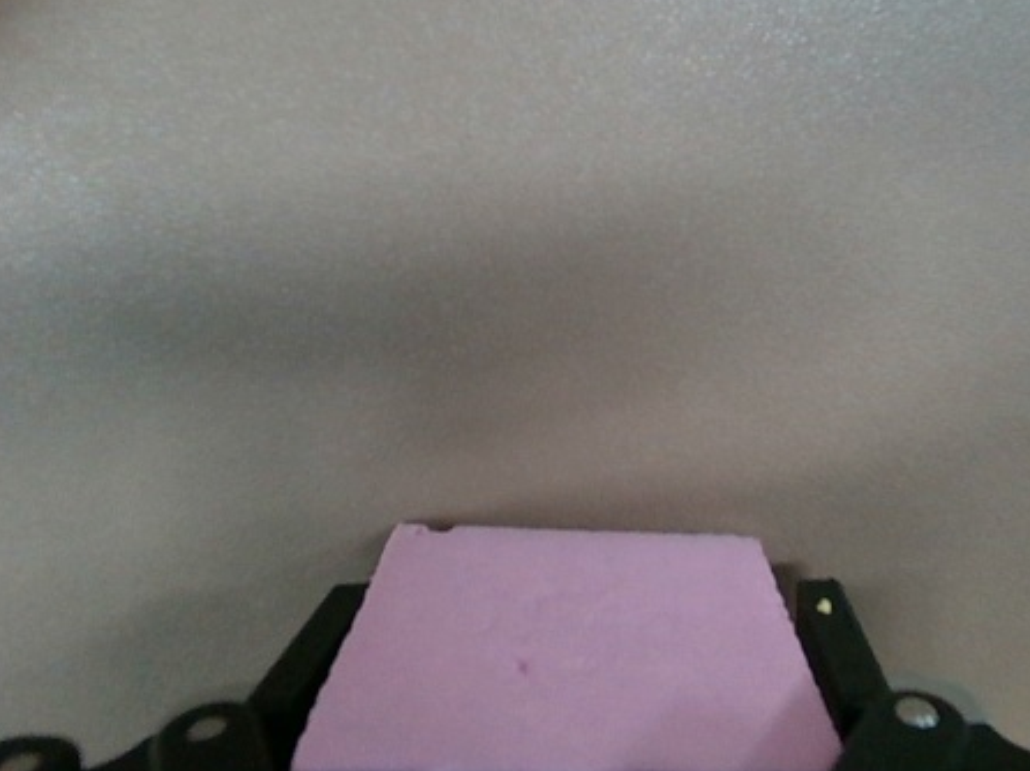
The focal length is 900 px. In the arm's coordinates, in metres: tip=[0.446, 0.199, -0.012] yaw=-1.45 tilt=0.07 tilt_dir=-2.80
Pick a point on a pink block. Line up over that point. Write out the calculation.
Pink block: at (566, 677)
Spot straight below the gripper: (588, 608)
Error right in the image ≈ -0.001 m
Error up in the image ≈ 0.019 m (measured parallel to the ground, though from here the point appears below the landing spot)
Image right, in the arm's axes = (cos(yaw), sin(yaw)) = (cos(-1.45), sin(-1.45)) = (0.121, -0.993)
Image up, in the arm's axes = (-sin(yaw), cos(yaw)) = (0.993, 0.121)
Move = error right × image right + error up × image up = -0.001 × (0.121, -0.993) + 0.019 × (0.993, 0.121) = (0.019, 0.003) m
New position = tip + move = (0.446, 0.199) + (0.019, 0.003) = (0.465, 0.202) m
Distance to move = √(0.019² + 0.003²) = 0.019 m
Lined up already (within 0.02 m)? 0.019 < 0.02, so yes
